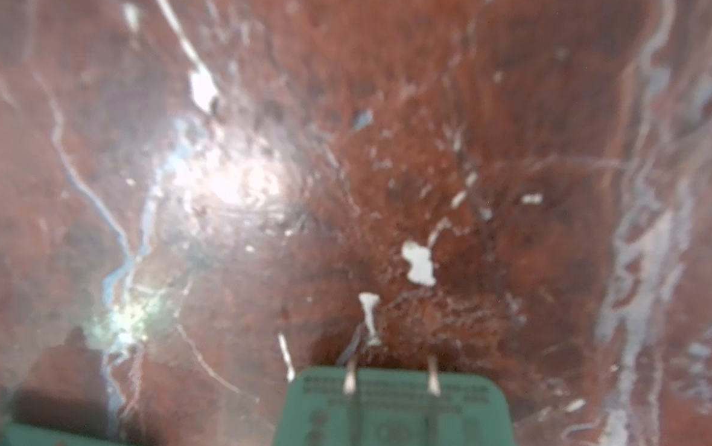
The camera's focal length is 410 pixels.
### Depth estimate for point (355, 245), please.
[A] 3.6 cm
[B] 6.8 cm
[B] 6.8 cm

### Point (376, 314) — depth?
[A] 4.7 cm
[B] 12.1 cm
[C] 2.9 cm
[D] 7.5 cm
[D] 7.5 cm

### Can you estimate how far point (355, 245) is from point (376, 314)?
1.5 cm

